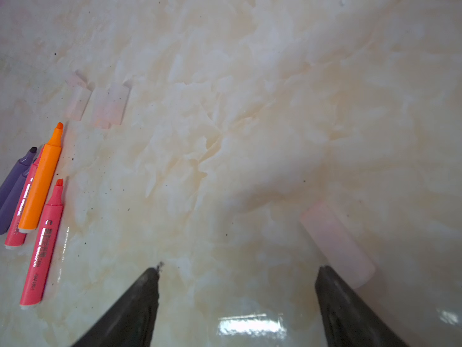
Reading the image line by line, starting at the top like a page of text, which of the orange pen at x=52, y=147 or the pink pen at x=48, y=228 comes later?
the pink pen

Where should a text box go to avoid covering the pink pen at x=48, y=228, right or left?
right

Placing a thin print of this photo face down on a lightbox and looking down through the paper, which side would the orange pen at x=52, y=147 appear on: right or left?
right

Relative to the pink pen at x=48, y=228, is the camera's pointing error a rightward one?
yes

Which answer, left or right, is the mistaken side of the gripper where the purple pen at x=23, y=163 sits in the camera view?
right

